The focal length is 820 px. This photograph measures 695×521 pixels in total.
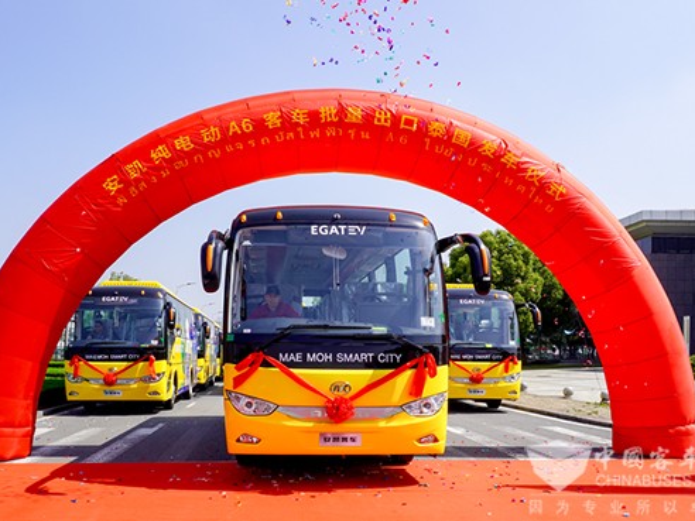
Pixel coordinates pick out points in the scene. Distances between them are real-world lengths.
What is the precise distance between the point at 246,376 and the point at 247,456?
1213 millimetres

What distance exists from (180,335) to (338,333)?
45.6 ft

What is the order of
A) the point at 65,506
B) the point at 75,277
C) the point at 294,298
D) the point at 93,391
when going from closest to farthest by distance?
the point at 65,506, the point at 294,298, the point at 75,277, the point at 93,391

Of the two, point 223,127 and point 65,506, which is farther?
point 223,127

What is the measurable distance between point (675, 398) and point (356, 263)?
5.25 meters

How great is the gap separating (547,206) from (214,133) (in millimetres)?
4951

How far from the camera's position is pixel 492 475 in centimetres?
966

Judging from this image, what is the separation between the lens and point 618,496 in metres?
8.48

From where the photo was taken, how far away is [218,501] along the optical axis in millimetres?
8004

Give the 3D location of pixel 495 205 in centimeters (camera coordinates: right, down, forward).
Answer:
(220, -82, 1240)

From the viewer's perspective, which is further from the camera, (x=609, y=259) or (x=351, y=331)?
(x=609, y=259)

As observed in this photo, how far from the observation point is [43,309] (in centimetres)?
1128

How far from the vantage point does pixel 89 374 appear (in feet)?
60.2

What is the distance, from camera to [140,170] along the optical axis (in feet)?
38.3

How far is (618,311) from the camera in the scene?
39.2 ft

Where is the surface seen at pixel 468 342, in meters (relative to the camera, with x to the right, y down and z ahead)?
(3.01, 2.04, 20.68)

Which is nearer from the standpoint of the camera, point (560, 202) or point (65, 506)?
point (65, 506)

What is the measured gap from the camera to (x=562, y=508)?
25.4 feet

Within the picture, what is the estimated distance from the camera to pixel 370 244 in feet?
31.4

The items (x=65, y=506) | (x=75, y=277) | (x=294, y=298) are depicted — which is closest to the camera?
(x=65, y=506)

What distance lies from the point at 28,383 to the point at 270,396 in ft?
14.1

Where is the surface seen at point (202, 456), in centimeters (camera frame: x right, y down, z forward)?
(-203, 275, 1151)

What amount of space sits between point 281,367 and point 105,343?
10.9 m
